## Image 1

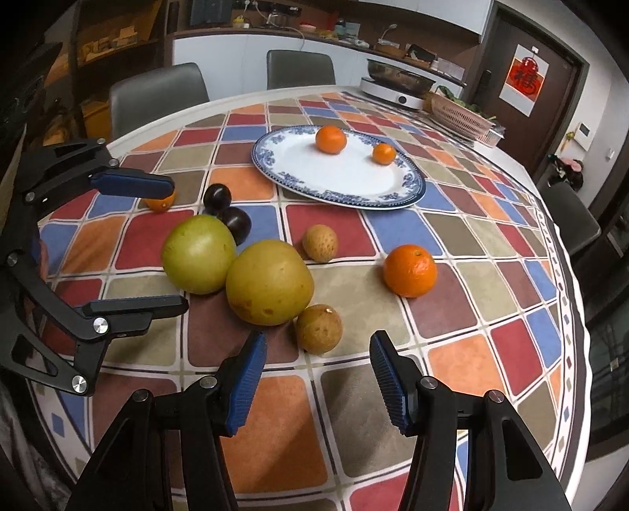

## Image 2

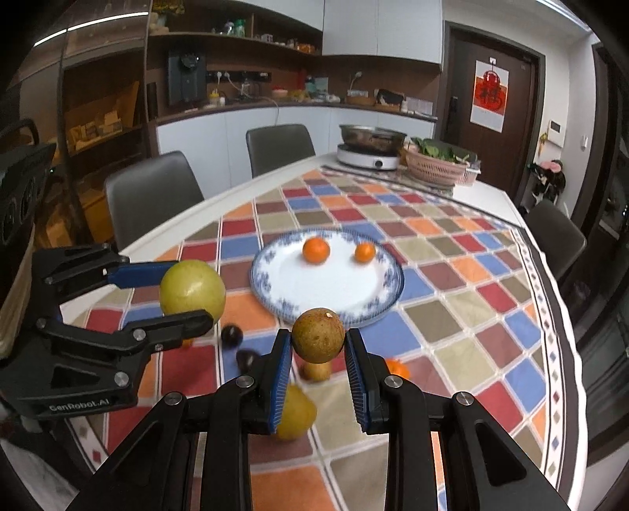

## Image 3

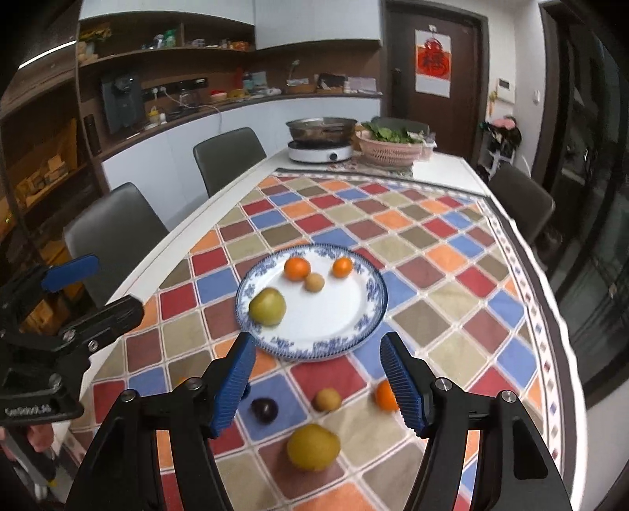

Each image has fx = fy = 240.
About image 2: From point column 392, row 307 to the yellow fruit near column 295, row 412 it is 8 inches.
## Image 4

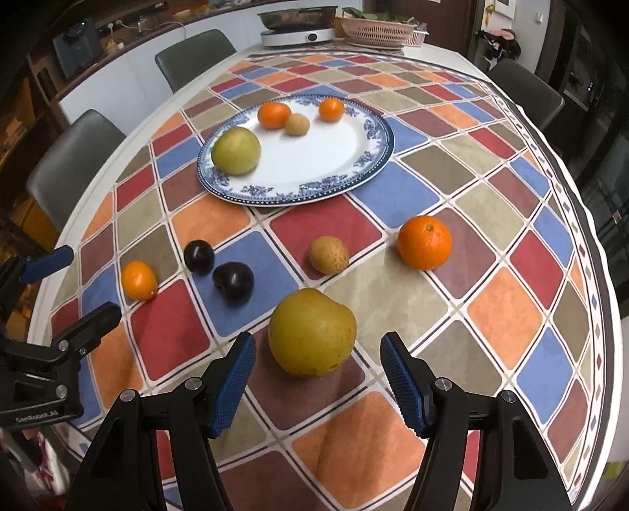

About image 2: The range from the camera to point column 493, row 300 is 12 inches.
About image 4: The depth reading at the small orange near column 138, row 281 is 6 inches.
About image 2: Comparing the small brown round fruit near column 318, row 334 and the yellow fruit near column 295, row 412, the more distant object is the yellow fruit.
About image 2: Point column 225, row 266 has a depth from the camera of 14 inches.
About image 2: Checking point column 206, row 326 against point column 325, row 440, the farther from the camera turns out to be point column 325, row 440.
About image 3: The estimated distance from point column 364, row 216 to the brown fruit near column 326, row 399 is 16 inches.
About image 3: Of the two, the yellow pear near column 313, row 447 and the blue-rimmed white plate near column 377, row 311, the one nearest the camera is the yellow pear.
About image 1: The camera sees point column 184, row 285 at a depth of 5 inches.
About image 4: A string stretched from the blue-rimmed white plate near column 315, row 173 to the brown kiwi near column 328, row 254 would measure 4 inches.
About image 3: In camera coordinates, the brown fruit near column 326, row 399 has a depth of 9 inches.
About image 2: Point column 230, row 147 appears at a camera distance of 43 inches.
